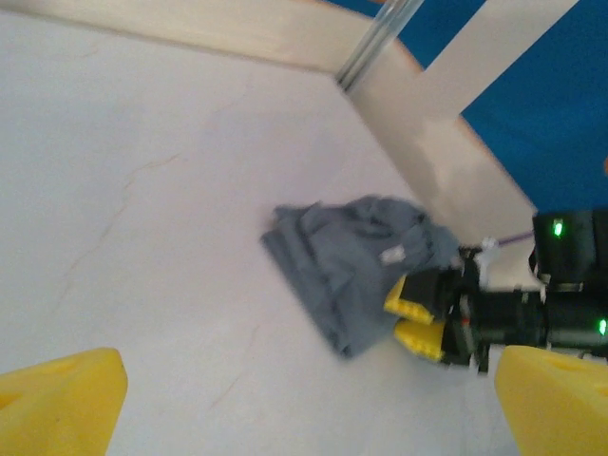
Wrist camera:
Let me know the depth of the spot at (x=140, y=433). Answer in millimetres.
The estimated depth of the spot at (x=140, y=433) from the camera is 266 mm.
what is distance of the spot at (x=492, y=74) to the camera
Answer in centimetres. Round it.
The camera sees the spot at (x=492, y=74) at a depth of 61 cm.
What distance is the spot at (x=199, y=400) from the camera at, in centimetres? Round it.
The camera is separated from the spot at (x=199, y=400) by 30 cm.
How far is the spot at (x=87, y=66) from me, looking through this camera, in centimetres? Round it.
In this image, the depth of the spot at (x=87, y=66) is roughly 44 cm.
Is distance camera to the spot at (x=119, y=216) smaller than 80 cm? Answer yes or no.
yes
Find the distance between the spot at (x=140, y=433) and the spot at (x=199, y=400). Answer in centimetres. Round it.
The distance of the spot at (x=140, y=433) from the spot at (x=199, y=400) is about 5 cm.
